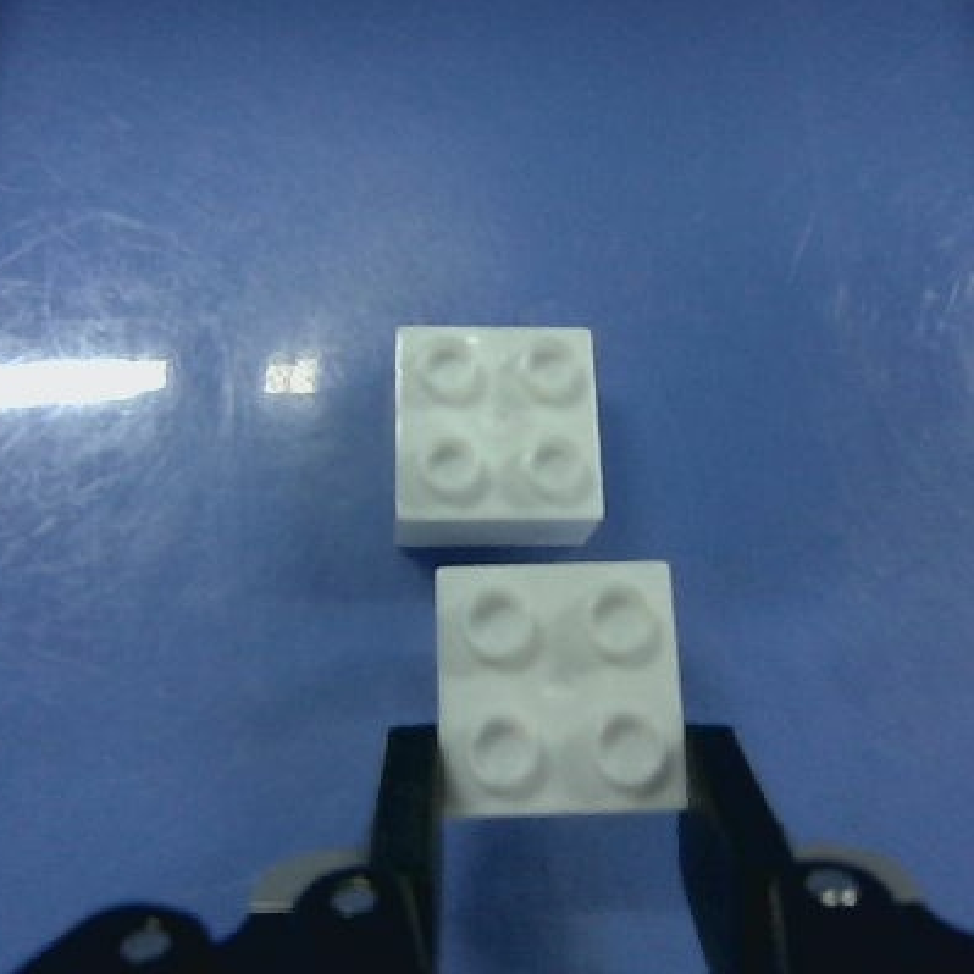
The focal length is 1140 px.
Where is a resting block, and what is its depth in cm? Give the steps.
Location: (499, 433)
Opposite edges: (500, 328), (500, 545)
Span in the image = 545 - 328 = 217 px
Physical span: about 3.4 cm
Distance = focal length * physical span / span in the image = 1140 * 3.4 / 217 = 17.9 cm
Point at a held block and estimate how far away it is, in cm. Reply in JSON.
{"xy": [562, 689], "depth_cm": 14.6}
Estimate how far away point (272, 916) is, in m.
0.108
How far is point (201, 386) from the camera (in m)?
0.196
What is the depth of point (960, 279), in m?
0.216
